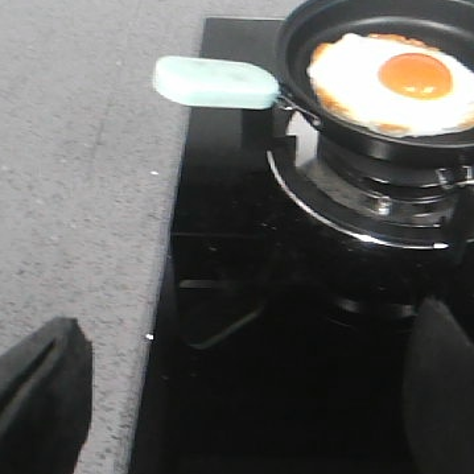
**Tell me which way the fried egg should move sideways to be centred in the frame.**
left

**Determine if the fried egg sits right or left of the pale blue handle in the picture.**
right

